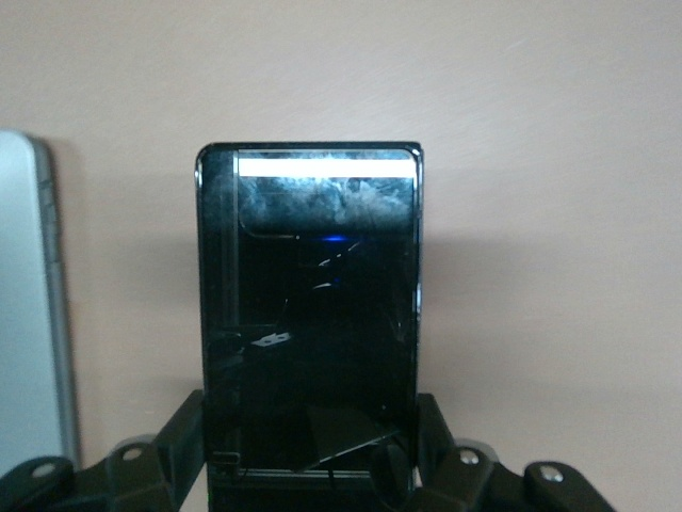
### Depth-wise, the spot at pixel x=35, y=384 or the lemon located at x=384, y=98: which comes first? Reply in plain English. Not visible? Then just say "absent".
absent

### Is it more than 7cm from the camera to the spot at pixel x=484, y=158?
Yes

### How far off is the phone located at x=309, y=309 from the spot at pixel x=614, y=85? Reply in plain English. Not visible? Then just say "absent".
I get 13.8cm.

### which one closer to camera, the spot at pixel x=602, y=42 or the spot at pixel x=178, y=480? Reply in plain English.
The spot at pixel x=178, y=480.

